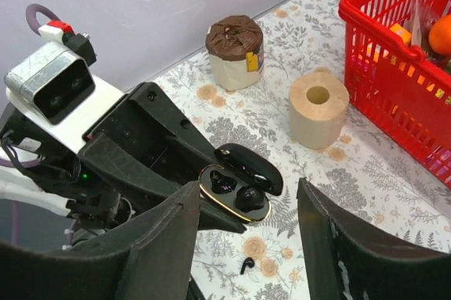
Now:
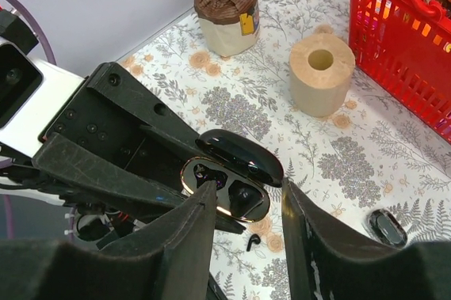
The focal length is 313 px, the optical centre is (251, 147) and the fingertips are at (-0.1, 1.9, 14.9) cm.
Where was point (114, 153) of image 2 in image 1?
[141, 156]
